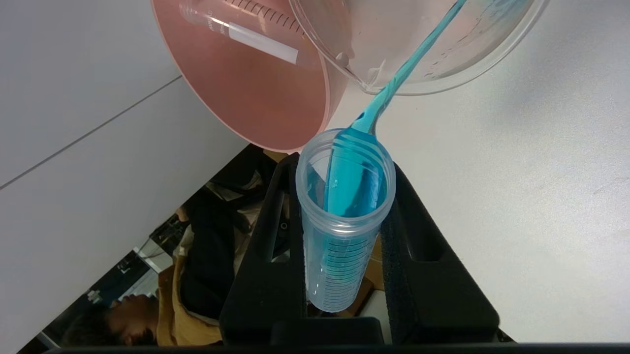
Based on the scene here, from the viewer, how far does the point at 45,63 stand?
0.253 meters

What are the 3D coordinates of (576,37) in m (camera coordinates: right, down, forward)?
(0.132, -0.068, 0.157)

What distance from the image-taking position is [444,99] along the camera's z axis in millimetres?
222

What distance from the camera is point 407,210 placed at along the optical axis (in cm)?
9.6

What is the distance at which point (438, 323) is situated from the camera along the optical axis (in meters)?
0.063

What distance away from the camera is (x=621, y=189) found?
191mm

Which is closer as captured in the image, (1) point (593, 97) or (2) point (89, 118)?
(1) point (593, 97)

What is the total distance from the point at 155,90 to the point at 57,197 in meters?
0.167

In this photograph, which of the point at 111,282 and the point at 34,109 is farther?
the point at 111,282

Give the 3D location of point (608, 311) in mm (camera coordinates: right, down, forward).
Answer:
(244, 113, 259)

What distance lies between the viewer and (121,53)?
309mm

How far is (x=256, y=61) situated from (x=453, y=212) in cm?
22.3

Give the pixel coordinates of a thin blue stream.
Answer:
(408, 69)

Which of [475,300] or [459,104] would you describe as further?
[459,104]

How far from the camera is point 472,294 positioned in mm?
68

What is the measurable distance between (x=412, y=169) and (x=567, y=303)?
18.1 centimetres

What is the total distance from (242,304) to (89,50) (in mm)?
309

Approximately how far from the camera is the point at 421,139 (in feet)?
0.846
